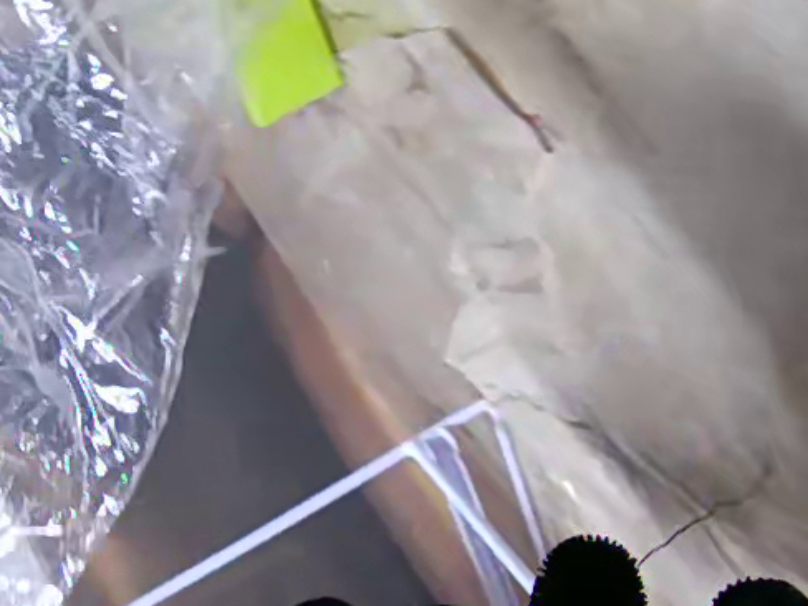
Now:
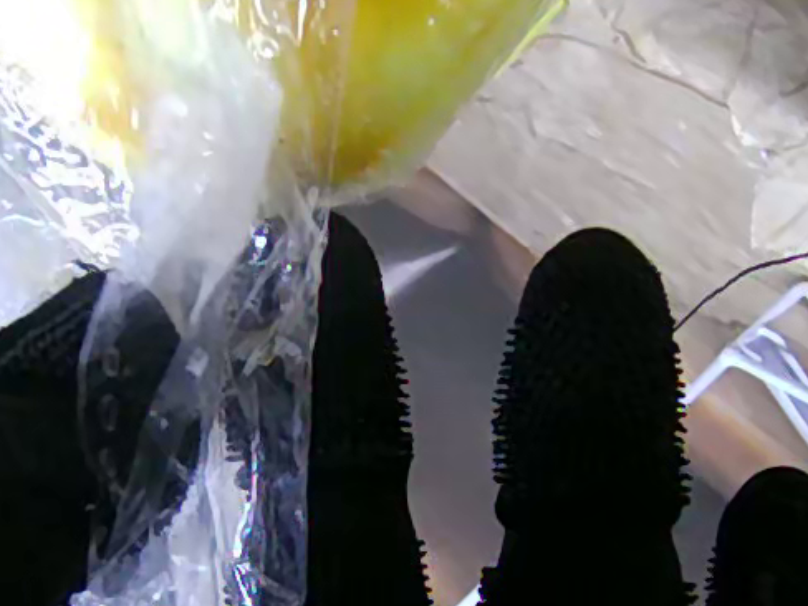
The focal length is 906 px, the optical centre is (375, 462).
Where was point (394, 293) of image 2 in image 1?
hidden
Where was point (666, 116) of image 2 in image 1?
[408, 216]
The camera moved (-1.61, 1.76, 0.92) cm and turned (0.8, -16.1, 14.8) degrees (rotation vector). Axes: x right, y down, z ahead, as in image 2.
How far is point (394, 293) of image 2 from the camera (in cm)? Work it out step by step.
Match in image 1: hidden, so can't triangulate
Depth by eye: about 60.5 cm
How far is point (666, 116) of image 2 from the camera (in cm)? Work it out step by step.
Match in image 1: (408, 216)
Lens distortion: small
With the camera's turn undone = (408, 216) rotated by (-0.8, 16.1, -14.8) degrees = (602, 186)
Shift in y = 186 - 116 = 70 px
Pixels from centre = 186 - 462 = -276 px
Depth = (focal length * move down - pixels from centre * move ahead) / shift = (906 * 1.76 - (-276) * 0.92) / 70 = (1594.56 - (-253.92)) / 70 = 1848.48 / 70 = 26.4 cm
